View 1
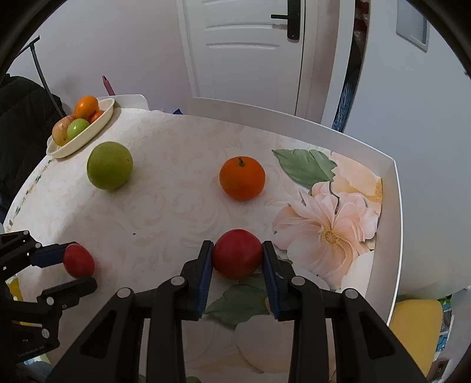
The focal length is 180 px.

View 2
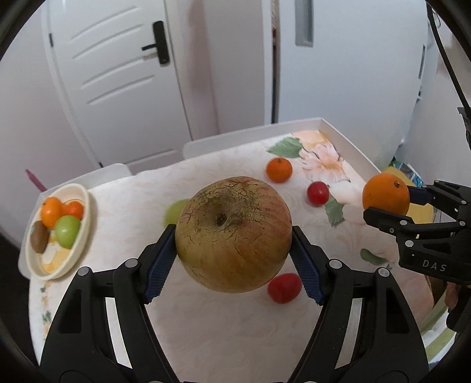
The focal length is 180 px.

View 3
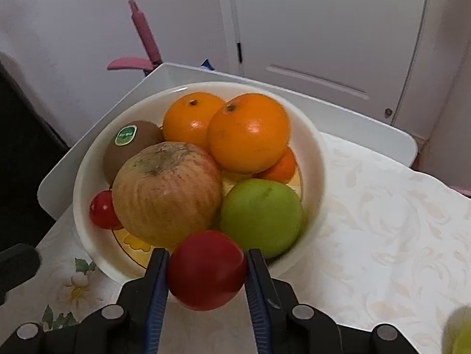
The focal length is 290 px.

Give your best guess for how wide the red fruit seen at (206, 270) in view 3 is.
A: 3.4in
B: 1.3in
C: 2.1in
B
